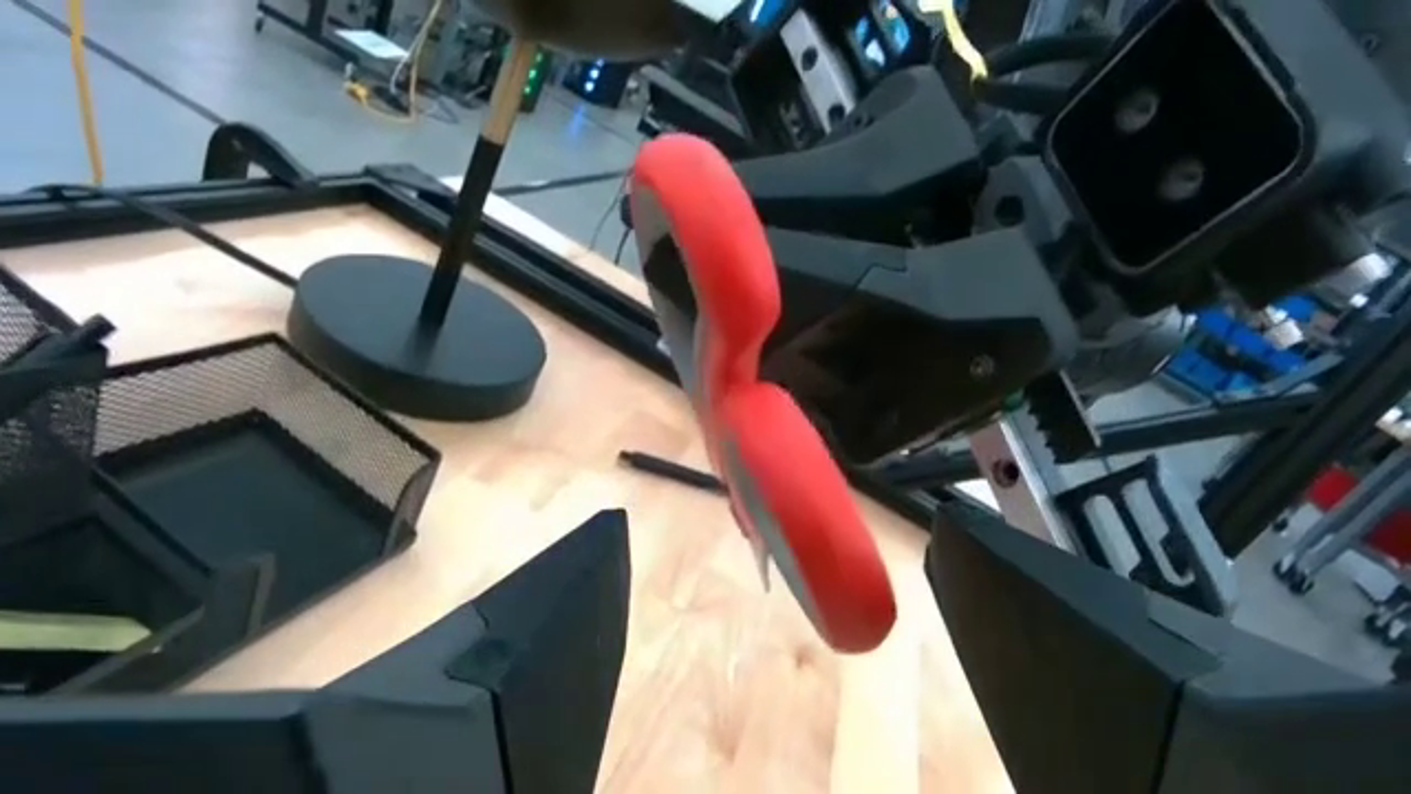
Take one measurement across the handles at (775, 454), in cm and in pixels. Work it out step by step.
Real size ≈ 6.7 cm
Edges: (661, 135), (846, 652)
Size in pixels = sqrt((846 - 661)^2 + (652 - 135)^2) = 549 px
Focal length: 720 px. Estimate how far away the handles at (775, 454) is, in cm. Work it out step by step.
Depth = focal length * real size / size in pixels = 720 * 6.7 / 549 = 8.8 cm
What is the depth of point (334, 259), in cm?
45.1
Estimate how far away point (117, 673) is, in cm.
20.9
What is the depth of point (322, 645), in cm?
27.0
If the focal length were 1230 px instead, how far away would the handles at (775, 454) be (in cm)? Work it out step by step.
Depth = focal length * real size / size in pixels = 1230 * 6.7 / 549 = 15.0 cm
